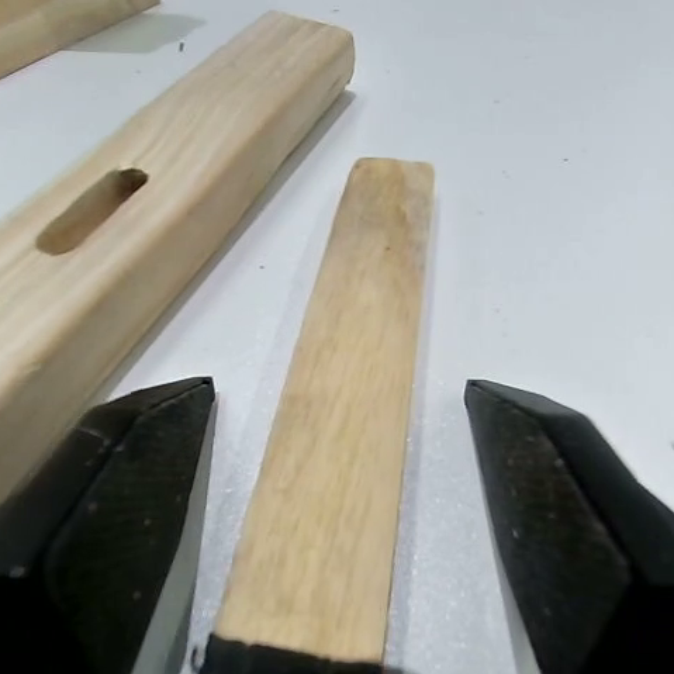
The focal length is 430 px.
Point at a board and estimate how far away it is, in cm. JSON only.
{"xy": [9, 341], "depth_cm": 8.3}
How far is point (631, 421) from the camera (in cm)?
10.4
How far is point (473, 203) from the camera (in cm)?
14.5
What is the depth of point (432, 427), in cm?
10.3
